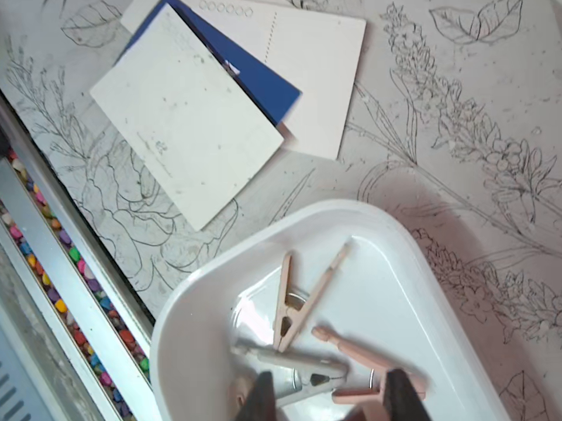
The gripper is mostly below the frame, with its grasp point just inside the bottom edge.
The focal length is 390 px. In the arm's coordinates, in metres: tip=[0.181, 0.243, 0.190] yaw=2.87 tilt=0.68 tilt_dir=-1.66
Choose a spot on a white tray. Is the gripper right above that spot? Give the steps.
White tray: at (179, 342)
Spot straight below the gripper: (332, 394)
Error right in the image ≈ -0.109 m
Error up in the image ≈ -0.016 m, after correcting for the viewing angle (in raw pixels, the point is above the landing spot)
Image right, in the arm's axes = (cos(yaw), sin(yaw)) = (cos(2.87), sin(2.87)) = (-0.963, 0.268)
Image up, in the arm's axes = (-sin(yaw), cos(yaw)) = (-0.268, -0.963)
Move = error right × image right + error up × image up = -0.109 × (-0.963, 0.268) + (-0.016) × (-0.268, -0.963) = (0.109, -0.014) m
Target = tip + move = (0.181, 0.243) + (0.109, -0.014) = (0.290, 0.229) m
Length of the move = √(0.109² + (-0.014)²) = 0.110 m
Lined up (within 0.02 m)? 0.110 ≥ 0.02, so no
